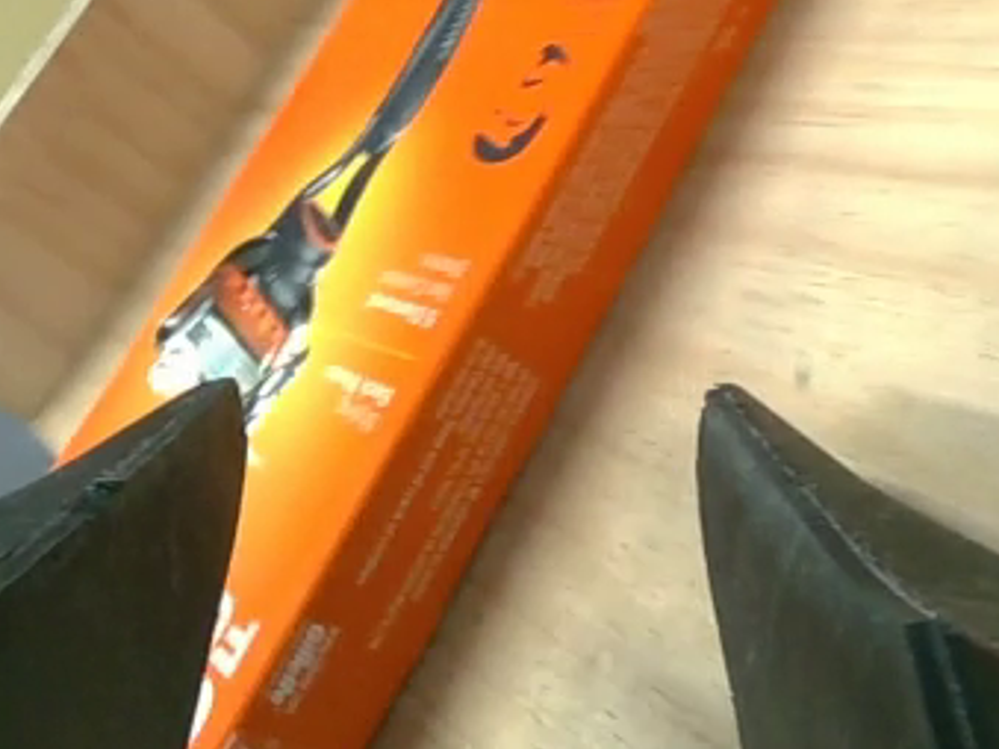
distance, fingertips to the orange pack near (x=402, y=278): 5.0 centimetres.
